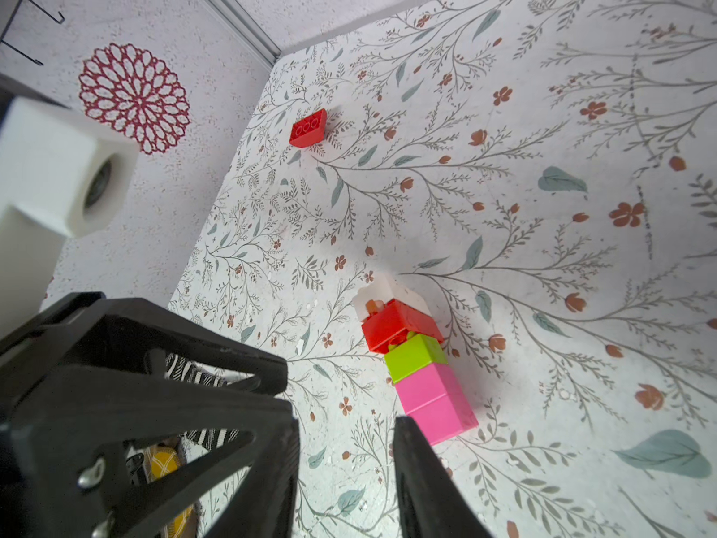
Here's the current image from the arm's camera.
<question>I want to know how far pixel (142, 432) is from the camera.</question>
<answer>Roughly 8.5 centimeters.</answer>
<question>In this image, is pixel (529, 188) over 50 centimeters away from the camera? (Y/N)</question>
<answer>N</answer>
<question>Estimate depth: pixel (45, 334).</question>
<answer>The depth is 8.9 centimeters.</answer>
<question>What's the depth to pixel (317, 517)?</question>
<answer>About 26.4 centimeters.</answer>
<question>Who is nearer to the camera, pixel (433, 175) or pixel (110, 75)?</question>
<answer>It looks like pixel (433, 175) is nearer.</answer>
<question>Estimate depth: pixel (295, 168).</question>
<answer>Depth: 44.9 centimeters.</answer>
